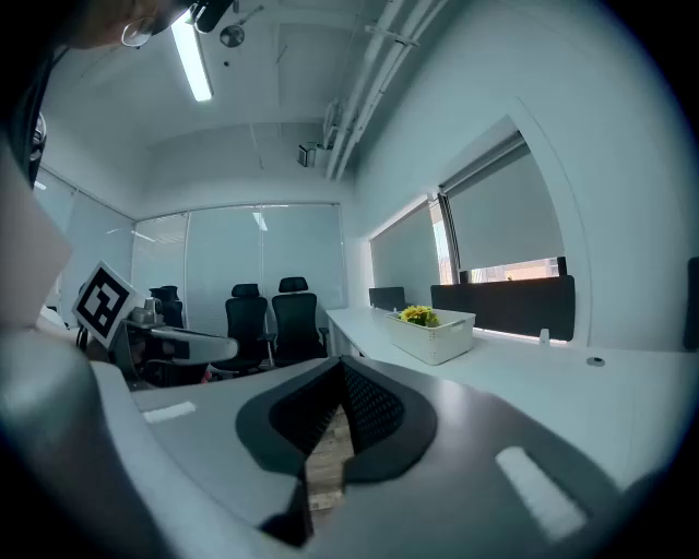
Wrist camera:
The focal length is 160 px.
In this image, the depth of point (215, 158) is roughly 192.2 centimetres.
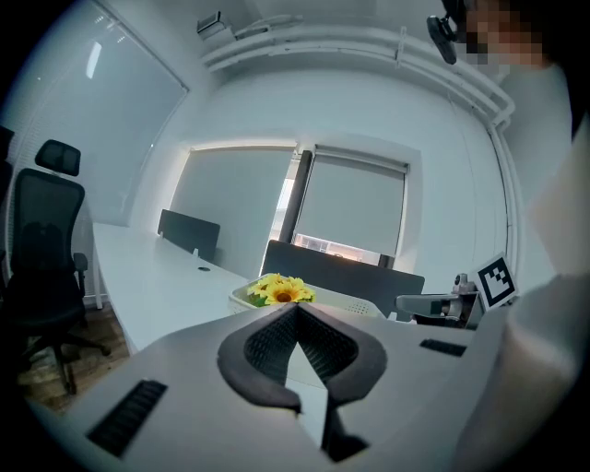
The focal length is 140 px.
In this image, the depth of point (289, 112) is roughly 82.2 centimetres.
